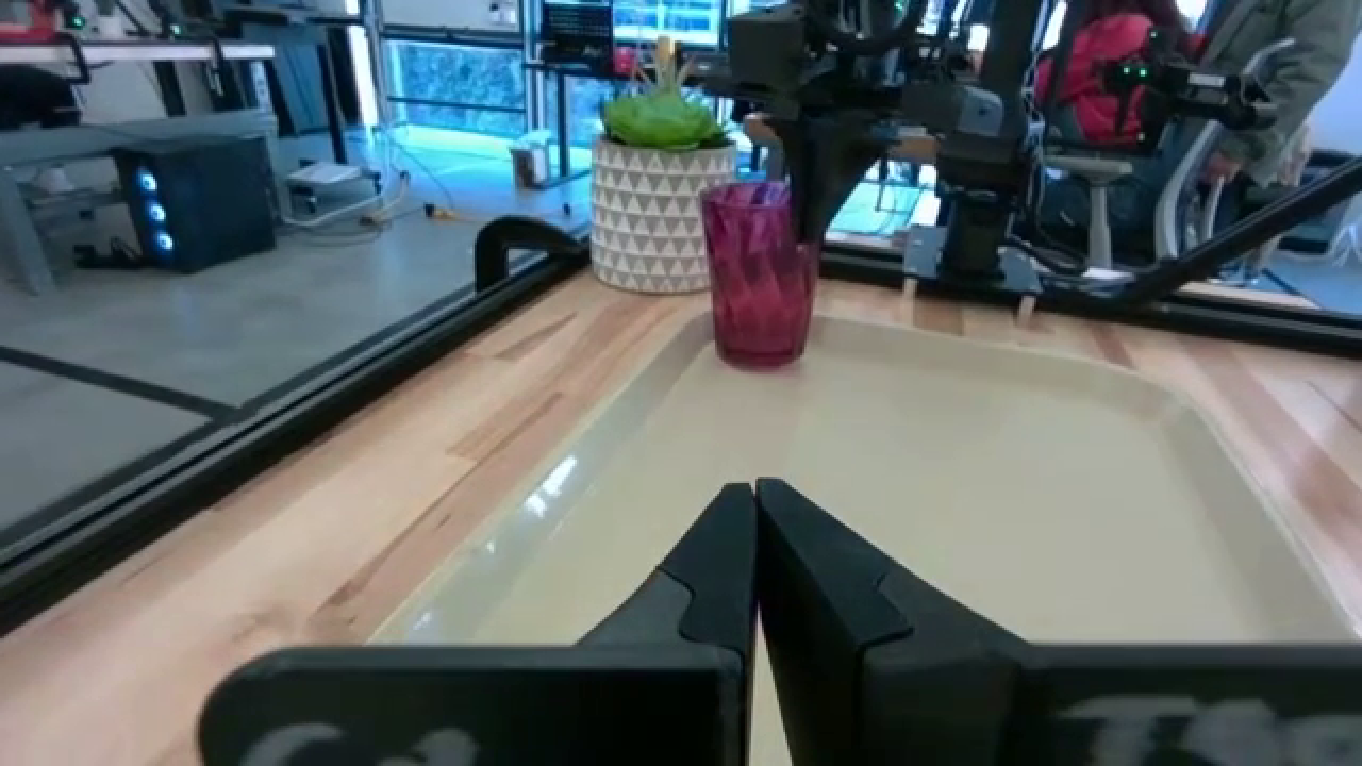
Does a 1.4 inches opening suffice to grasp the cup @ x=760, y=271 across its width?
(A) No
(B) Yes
A
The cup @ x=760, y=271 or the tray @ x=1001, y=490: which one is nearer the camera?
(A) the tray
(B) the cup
A
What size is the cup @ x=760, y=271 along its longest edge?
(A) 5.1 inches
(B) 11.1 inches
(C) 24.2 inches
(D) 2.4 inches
A
